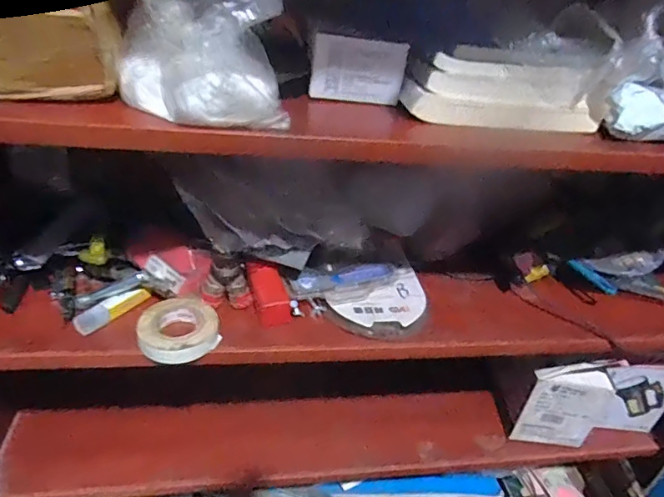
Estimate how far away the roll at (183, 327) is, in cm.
50.2
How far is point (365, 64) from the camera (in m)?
0.449
